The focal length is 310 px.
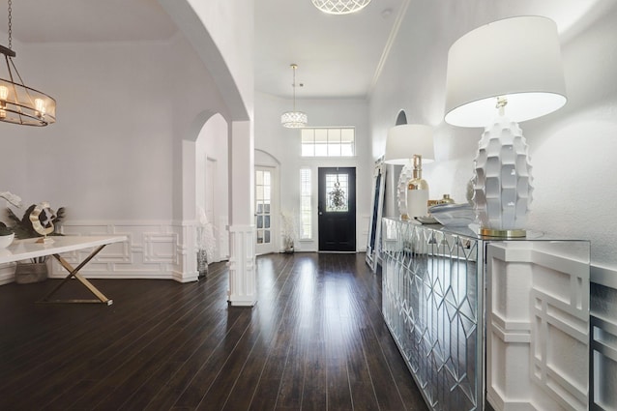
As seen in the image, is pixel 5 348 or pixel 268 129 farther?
pixel 268 129

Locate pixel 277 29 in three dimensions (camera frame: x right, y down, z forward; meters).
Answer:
(-0.46, -2.55, 4.43)

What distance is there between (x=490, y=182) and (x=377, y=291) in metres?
3.10

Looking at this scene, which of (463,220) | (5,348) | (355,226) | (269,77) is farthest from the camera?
(355,226)

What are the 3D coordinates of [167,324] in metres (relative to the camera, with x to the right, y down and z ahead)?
(-1.36, 1.15, 2.96)

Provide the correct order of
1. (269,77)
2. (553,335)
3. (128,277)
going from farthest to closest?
(269,77)
(128,277)
(553,335)

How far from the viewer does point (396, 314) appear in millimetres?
2440

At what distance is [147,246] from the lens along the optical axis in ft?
15.7

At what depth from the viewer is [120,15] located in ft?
13.3

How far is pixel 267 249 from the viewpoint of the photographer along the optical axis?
283 inches

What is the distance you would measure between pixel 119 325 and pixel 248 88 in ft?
9.35

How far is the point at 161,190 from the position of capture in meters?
4.78

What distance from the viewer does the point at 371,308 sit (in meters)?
3.32

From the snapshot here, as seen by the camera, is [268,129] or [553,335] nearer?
[553,335]

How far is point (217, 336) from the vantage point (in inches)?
106

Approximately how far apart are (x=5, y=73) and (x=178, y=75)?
2.48 meters

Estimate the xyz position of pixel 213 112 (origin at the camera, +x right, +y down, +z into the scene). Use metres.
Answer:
(-1.35, -1.32, 4.33)

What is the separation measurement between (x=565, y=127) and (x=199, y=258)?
472 centimetres

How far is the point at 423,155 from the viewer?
258cm

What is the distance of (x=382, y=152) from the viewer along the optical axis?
554 centimetres

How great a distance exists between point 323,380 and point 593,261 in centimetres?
160

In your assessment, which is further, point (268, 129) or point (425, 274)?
point (268, 129)

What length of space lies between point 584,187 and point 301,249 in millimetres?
6446
